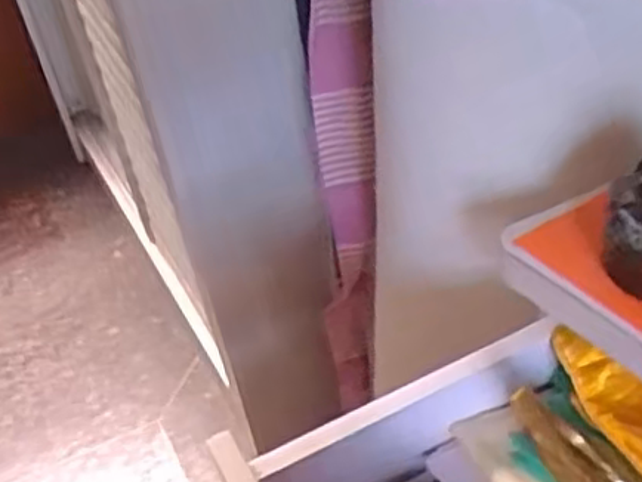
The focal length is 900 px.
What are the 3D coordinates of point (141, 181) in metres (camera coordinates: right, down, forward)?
(-0.293, -0.095, 1.542)

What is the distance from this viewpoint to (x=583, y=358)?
555 mm

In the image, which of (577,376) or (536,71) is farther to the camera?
(536,71)

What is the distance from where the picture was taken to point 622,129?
1.976ft

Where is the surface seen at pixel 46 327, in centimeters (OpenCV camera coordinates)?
(-51.8, 16.8, 175.9)

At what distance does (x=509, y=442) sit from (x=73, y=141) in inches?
72.12

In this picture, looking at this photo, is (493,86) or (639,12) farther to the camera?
(493,86)

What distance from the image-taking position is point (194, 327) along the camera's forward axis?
1.64 m

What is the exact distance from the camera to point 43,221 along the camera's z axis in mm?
2042

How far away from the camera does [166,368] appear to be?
5.320 ft

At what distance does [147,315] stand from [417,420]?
1238 millimetres

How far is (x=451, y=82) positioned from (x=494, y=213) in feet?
0.33

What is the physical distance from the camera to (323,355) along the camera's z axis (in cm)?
116.7

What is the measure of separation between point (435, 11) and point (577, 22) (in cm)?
9.5

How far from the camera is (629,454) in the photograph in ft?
1.66

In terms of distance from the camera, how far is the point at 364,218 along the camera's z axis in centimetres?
96.8

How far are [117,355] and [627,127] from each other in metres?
1.26

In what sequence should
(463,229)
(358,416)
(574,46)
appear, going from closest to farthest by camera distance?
(358,416) < (574,46) < (463,229)

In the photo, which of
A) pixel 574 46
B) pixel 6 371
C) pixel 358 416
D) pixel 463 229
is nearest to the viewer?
pixel 358 416

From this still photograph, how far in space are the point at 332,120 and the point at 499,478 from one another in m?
0.51

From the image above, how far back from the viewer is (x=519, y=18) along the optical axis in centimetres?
59.2

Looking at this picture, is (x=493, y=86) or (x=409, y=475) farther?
(x=493, y=86)

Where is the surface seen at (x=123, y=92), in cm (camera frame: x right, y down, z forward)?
(-29.2, -21.9, 141.9)
